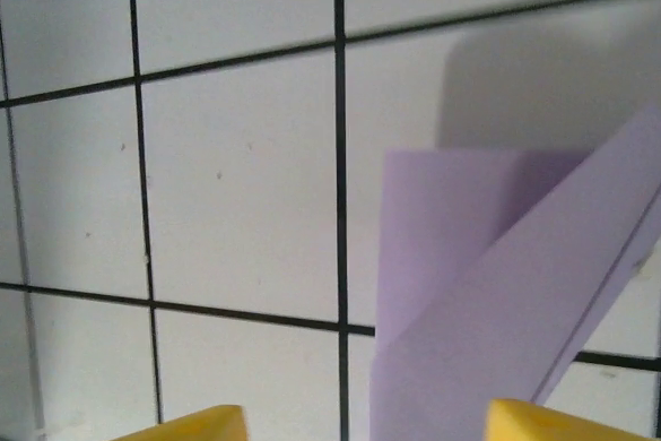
> Figure out the distance from the fingertips to the paper at (511, 250). Give it in meters. Tell me briefly.
Looks like 0.066 metres.
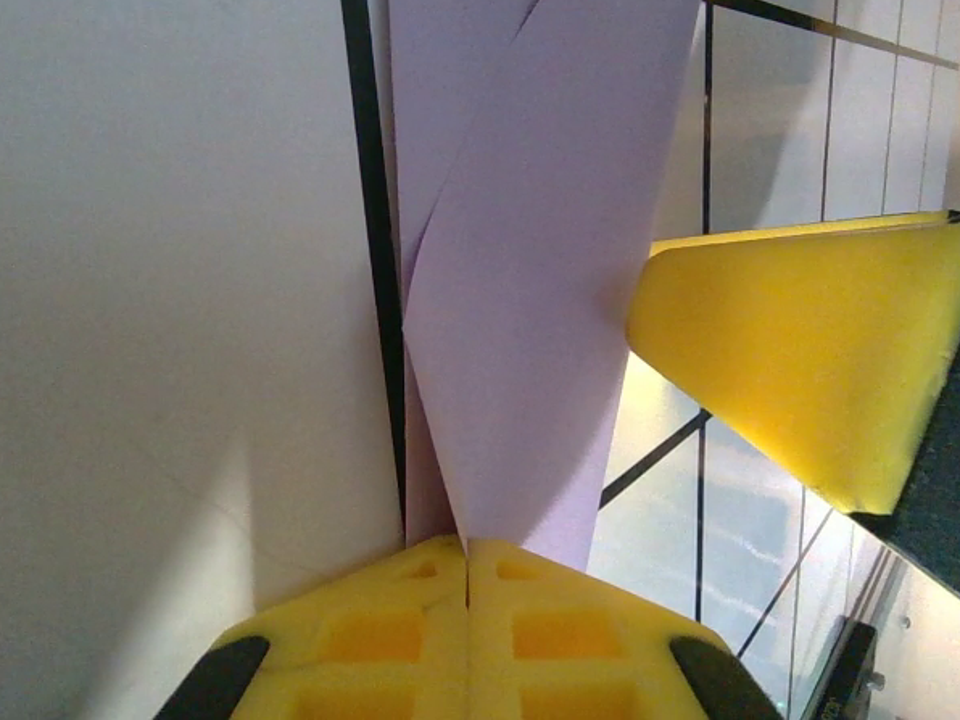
> Figure out the distance from the fingertips to the paper at (537, 120). Give it in meters. Tell me briefly.
Looks like 0.069 metres.
